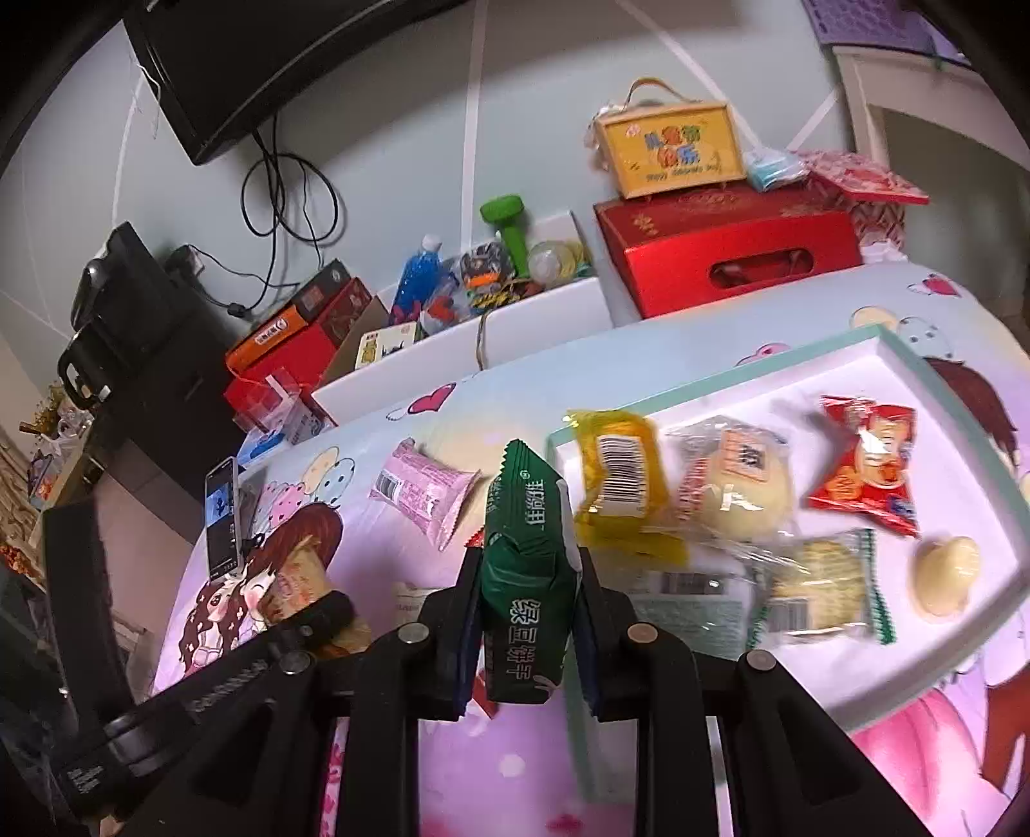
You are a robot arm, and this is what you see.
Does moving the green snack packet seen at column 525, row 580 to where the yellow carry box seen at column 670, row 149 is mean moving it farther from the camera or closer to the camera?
Farther.
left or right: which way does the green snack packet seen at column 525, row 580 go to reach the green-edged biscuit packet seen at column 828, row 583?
Right.
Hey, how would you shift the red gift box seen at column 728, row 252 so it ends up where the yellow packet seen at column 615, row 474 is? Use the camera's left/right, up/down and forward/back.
Left by 7.4 in, down by 9.5 in, back by 6.6 in.
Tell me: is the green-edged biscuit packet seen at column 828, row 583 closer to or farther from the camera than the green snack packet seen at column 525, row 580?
Farther.
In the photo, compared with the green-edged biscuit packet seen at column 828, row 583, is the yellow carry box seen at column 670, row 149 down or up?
Up.
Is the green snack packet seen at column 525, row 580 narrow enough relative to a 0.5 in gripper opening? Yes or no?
No.
